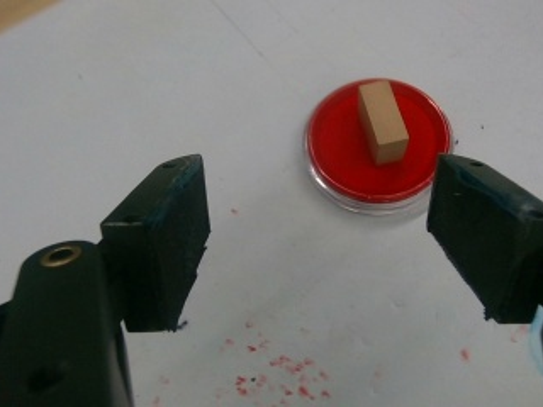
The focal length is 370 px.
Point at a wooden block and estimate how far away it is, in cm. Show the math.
Pixel: (380, 119)
Edge pixels: (369, 84), (394, 159)
Size in pixels = √((394 − 369)² + (159 − 84)²) = 79 px
True size ≈ 4.0 cm
Depth = focal length × true size / size in pixels = 370 × 4.0 / 79 = 18.7 cm
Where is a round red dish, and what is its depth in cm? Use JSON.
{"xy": [369, 183], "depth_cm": 18.9}
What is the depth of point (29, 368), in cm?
4.9
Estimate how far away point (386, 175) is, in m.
0.190
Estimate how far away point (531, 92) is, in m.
0.213
